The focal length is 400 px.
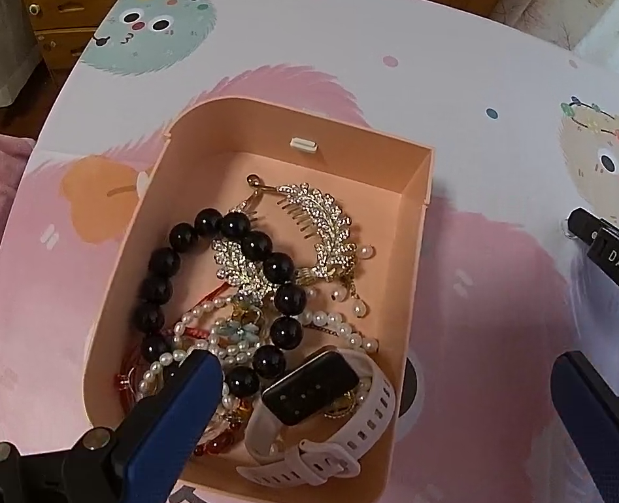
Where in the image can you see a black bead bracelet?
(168, 266)

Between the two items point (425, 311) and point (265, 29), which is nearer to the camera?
point (425, 311)

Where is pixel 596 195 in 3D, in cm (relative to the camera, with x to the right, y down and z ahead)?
(23.4, -4.6, 26.8)

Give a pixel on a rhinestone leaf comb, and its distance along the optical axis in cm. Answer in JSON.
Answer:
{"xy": [319, 217], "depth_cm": 21.1}

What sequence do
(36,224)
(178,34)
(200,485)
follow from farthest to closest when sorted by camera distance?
(178,34)
(36,224)
(200,485)

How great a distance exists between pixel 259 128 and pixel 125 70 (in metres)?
0.135

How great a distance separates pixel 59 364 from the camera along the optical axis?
0.593ft

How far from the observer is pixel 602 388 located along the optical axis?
75mm

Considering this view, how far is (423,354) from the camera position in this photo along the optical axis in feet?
0.676

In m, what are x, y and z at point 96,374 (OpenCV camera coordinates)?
(-0.092, 0.051, 0.148)

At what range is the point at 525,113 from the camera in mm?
289

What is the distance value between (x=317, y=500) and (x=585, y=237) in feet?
0.743

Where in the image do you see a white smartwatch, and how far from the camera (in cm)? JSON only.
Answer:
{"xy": [319, 407], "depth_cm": 17.7}

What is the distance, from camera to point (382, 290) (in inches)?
8.43

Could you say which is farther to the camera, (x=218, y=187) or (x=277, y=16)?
(x=277, y=16)

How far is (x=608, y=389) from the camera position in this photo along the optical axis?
74mm

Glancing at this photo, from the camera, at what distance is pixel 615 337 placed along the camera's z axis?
0.728 ft

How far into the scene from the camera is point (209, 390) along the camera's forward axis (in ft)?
0.347

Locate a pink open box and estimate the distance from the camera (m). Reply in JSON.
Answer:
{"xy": [417, 191], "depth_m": 0.202}

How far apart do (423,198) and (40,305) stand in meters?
0.216

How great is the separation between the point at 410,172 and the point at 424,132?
0.067 m
